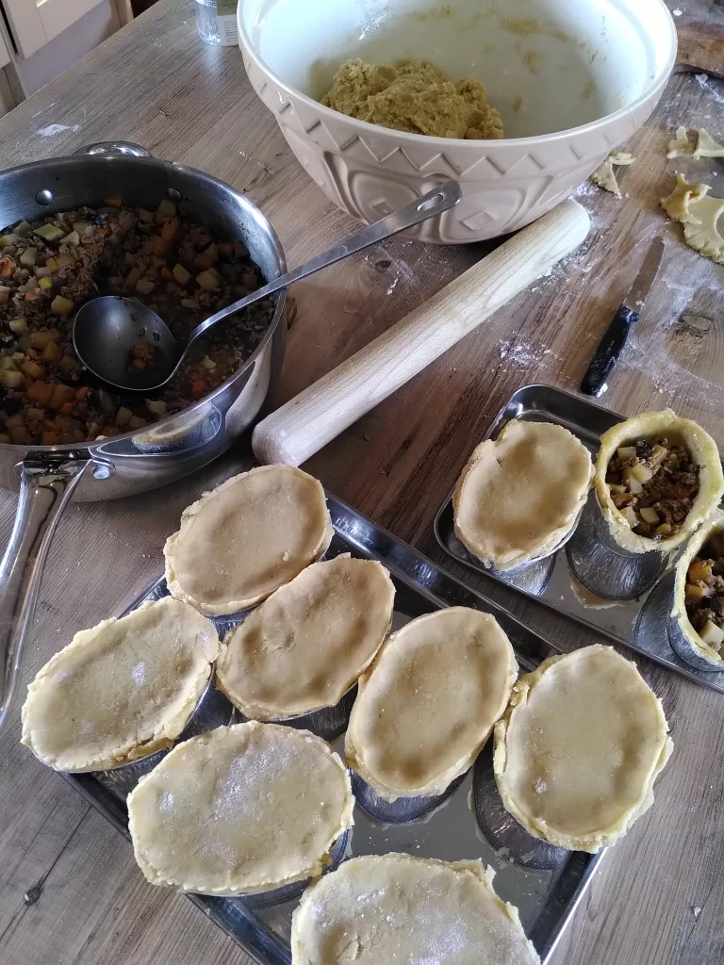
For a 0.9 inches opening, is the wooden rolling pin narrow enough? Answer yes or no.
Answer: No
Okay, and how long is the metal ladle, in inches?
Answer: I'd guess 13.0 inches.
